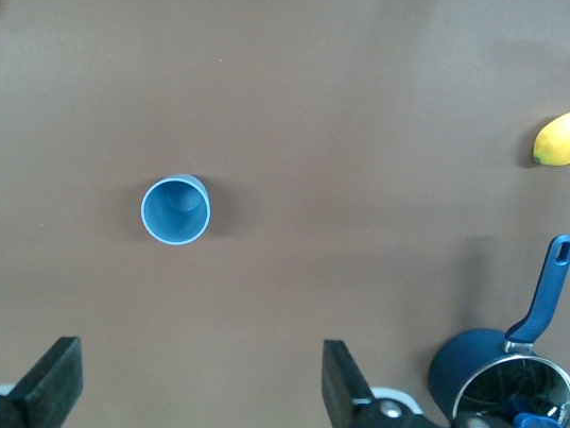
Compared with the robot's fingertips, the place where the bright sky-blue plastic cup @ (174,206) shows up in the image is higher.
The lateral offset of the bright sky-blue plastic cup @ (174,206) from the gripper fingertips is 66mm left.
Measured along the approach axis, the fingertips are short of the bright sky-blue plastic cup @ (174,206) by 407mm.
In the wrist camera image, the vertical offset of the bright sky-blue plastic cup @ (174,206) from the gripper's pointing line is 4mm up.
